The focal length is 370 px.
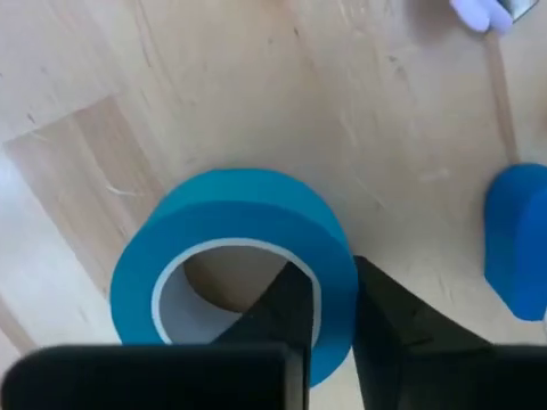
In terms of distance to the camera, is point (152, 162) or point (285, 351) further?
point (152, 162)

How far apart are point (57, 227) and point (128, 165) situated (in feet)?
0.109

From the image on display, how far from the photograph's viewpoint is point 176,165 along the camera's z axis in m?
0.106

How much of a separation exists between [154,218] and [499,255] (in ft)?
0.290

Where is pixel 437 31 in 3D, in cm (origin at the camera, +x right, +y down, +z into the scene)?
(3.9, -4.1, 8.5)

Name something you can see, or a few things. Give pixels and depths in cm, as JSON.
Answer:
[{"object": "blue tape roll", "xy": [219, 268], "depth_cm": 11.5}]

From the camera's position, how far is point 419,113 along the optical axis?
0.092 meters

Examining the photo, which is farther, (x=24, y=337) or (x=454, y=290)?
(x=24, y=337)

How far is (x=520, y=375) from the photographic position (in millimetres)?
34

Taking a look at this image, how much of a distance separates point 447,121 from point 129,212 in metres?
0.093

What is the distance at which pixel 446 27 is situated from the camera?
0.276ft

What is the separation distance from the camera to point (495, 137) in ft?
0.302

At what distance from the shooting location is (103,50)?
9.6 cm

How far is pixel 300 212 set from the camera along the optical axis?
80 millimetres

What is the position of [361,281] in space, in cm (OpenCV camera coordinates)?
(2.1, 1.8, 8.5)

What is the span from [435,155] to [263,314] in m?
0.062

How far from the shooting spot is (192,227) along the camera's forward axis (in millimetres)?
82

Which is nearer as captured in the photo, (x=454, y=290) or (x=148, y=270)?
(x=148, y=270)
